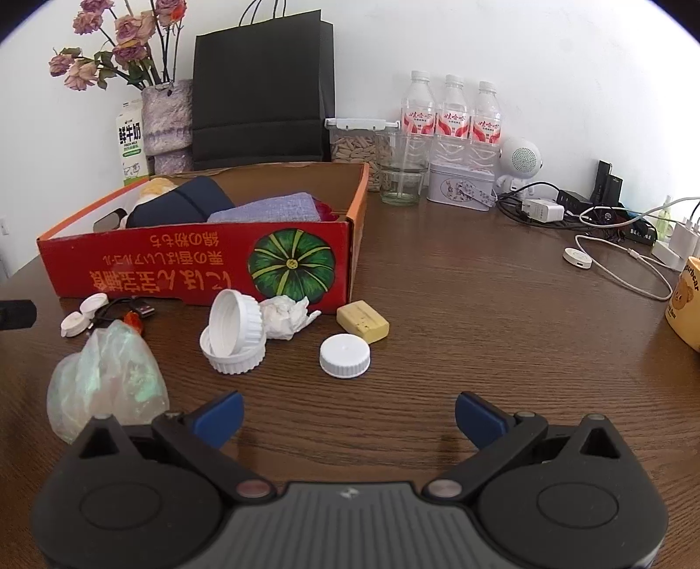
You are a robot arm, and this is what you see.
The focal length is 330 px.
Input: Okay, and how long is the yellow block @ (361, 321)? Report lengths in inches.
Output: 1.4
Input: Need to know the nearer one: the yellow block @ (361, 321) or the box @ (463, 186).
Output: yellow block
Input: To pick up the white lid @ (344, 358), how wide is it across? Report lengths in inches.
Output: 1.1
